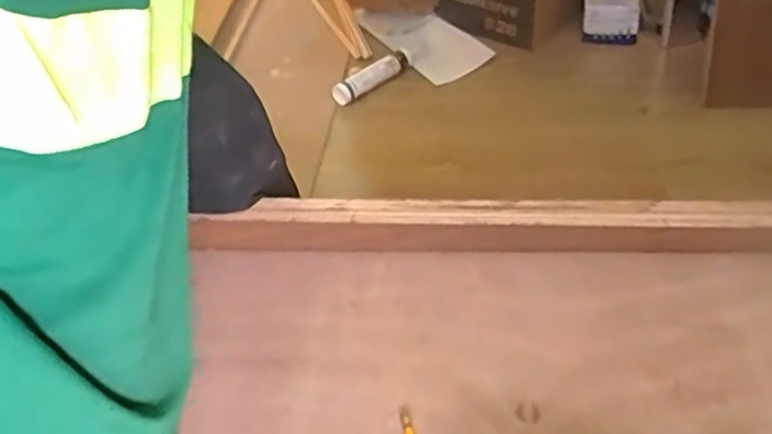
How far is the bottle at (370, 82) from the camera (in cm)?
167.6
